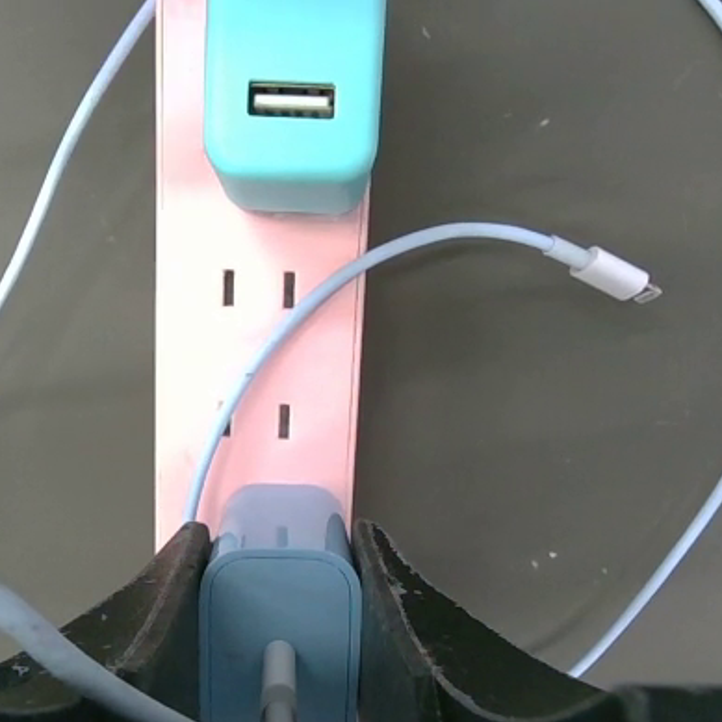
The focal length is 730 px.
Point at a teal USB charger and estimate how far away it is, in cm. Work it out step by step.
Location: (294, 60)
Edge pixels: (204, 100), (378, 105)
Size in the image = sqrt((378 - 204)^2 + (105 - 100)^2) = 174 px
Actual size: about 2.6 cm
Depth = focal length * actual size / size in the image = 730 * 2.6 / 174 = 10.9 cm
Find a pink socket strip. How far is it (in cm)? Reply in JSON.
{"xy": [232, 264], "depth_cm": 15.2}
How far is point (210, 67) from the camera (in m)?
0.105
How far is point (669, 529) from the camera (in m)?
0.191
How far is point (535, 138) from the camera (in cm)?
17.1
